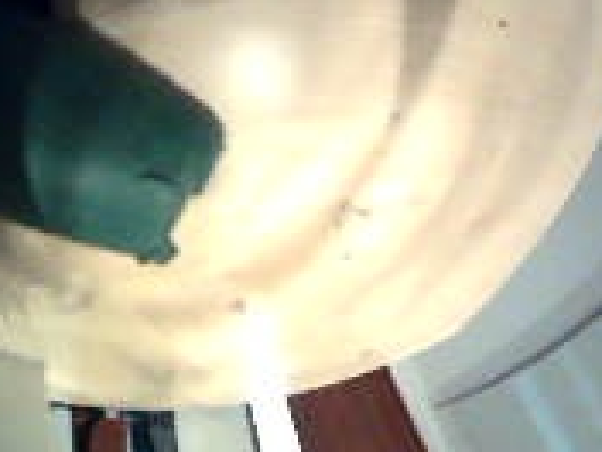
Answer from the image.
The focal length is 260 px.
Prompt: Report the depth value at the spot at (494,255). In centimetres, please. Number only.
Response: 15.2

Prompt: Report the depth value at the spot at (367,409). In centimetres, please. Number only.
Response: 117.6

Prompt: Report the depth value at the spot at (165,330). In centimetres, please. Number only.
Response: 10.8

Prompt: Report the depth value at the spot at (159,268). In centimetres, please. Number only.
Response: 7.9

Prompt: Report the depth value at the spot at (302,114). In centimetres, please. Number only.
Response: 5.4

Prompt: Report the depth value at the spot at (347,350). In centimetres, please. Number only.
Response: 19.2

